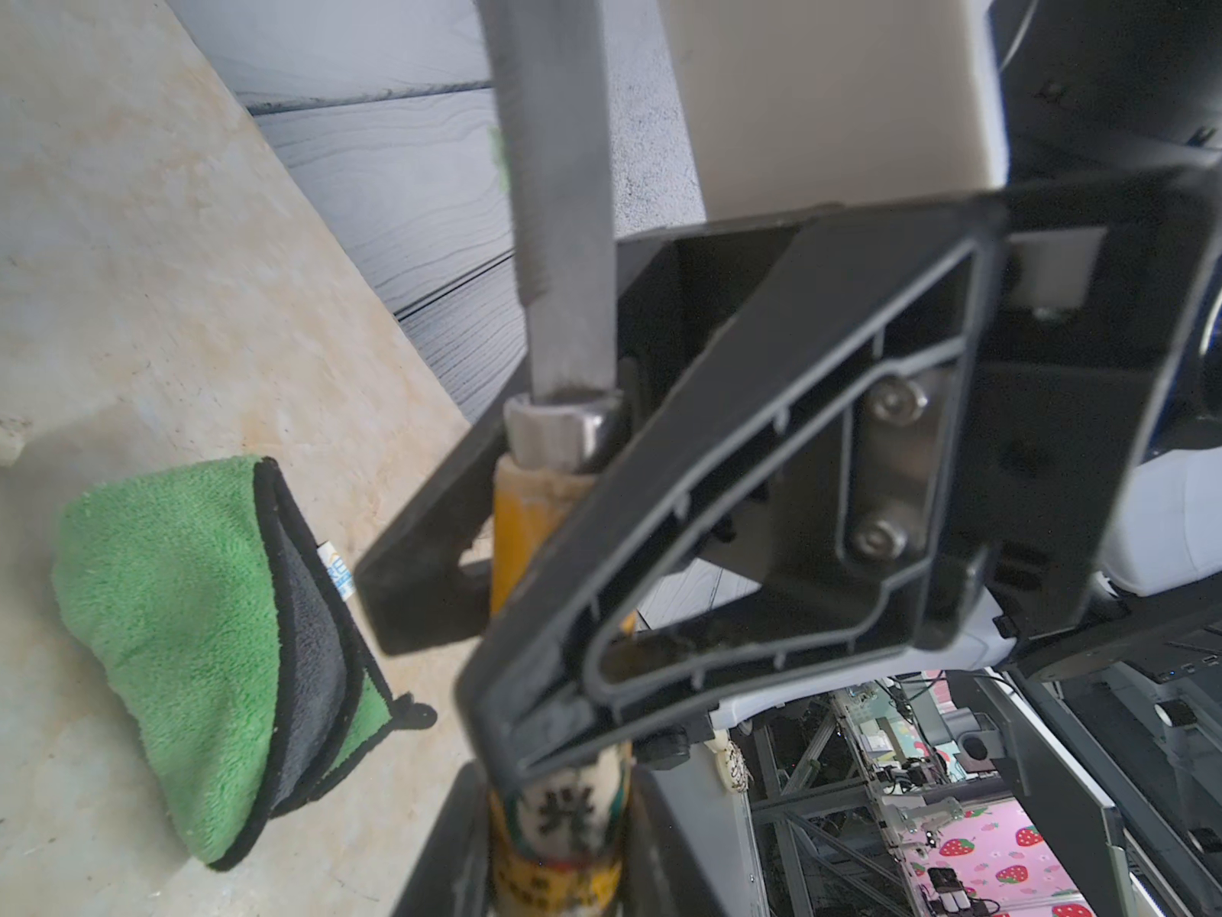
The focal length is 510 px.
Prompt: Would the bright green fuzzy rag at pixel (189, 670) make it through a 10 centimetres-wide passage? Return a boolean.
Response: true

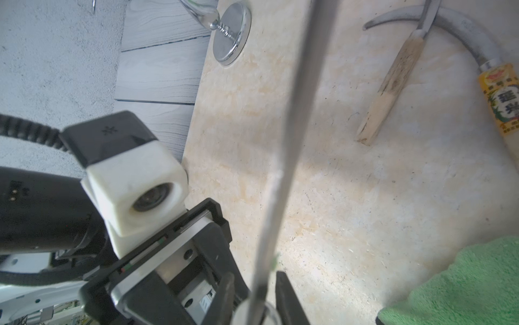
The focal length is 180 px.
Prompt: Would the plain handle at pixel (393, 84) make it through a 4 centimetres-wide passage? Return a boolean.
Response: true

